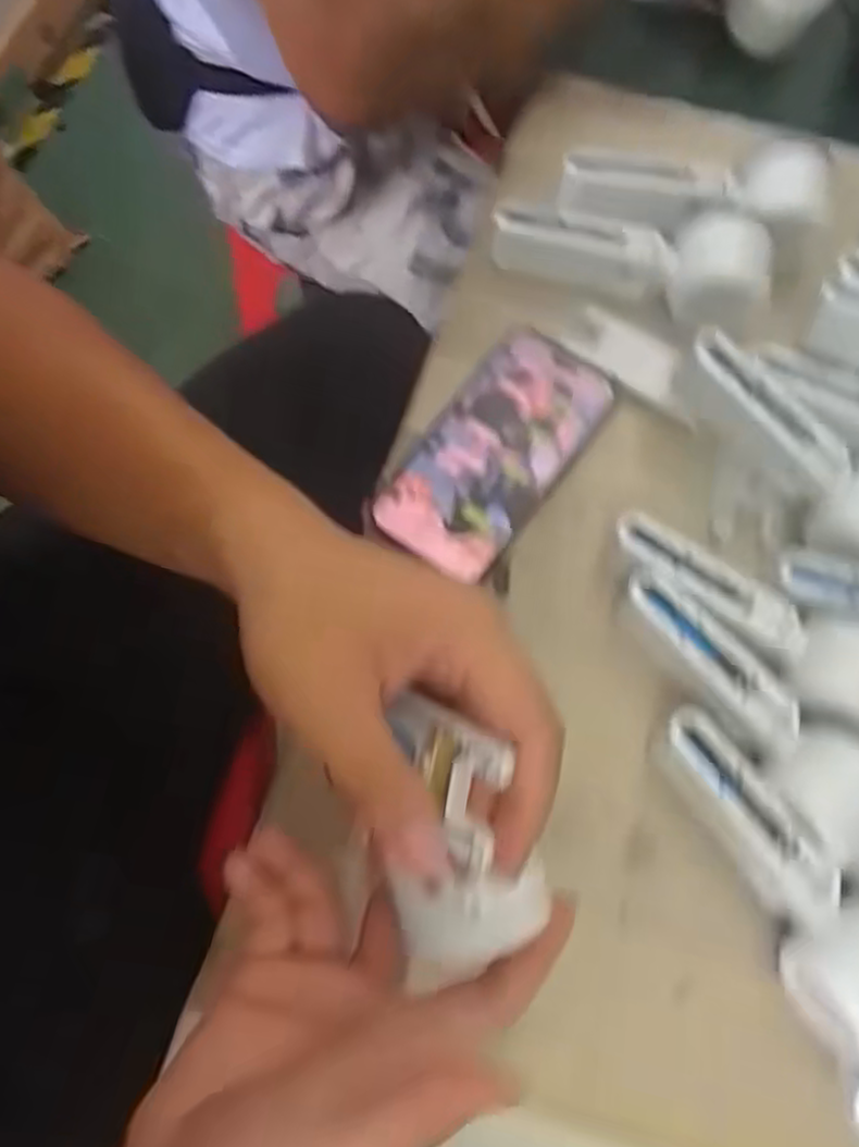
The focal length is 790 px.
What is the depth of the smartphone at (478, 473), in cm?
46.7
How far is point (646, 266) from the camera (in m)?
0.464
